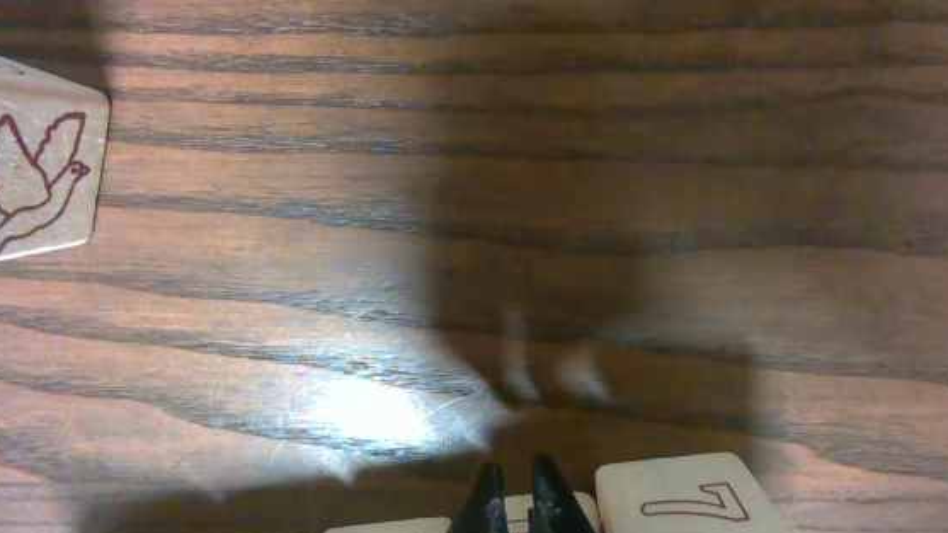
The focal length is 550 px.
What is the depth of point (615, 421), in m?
0.11
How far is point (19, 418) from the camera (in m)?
0.12
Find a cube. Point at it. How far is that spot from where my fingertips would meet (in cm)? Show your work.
Where the fingertips would meet: at (500, 506), depth ≈ 9.5 cm
Cube: at (36, 118), depth ≈ 8.8 cm
Ahead = object depth - fingertip depth = 8.8 - 9.5 = -0.7 cm
Right of the fingertips ≈ -7.4 cm
Down from the fingertips ≈ -6.5 cm
Straight-line distance = √(ahead² + right² + down²) = √((-0.7)² + (-7.4)² + (-6.5)²) = 9.9 cm
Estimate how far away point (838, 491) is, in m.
0.12
